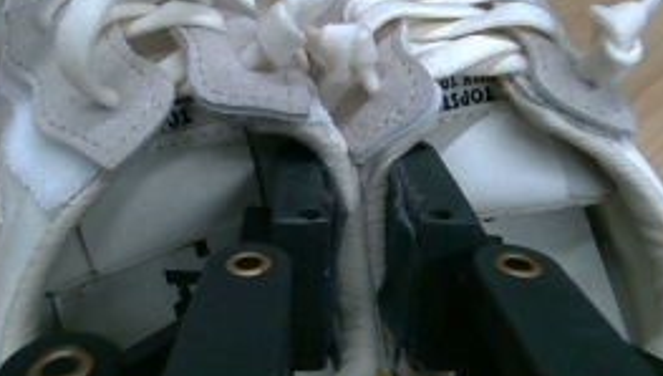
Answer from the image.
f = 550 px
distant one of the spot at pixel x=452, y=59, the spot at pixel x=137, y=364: the spot at pixel x=452, y=59
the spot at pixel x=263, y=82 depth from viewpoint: 0.088 meters
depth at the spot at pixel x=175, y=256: 0.095 meters
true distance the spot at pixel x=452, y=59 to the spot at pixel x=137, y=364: 0.069 meters
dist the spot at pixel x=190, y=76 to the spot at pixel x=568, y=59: 0.067 meters
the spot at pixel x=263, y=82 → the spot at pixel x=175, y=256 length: 0.034 meters
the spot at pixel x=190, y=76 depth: 0.085 meters
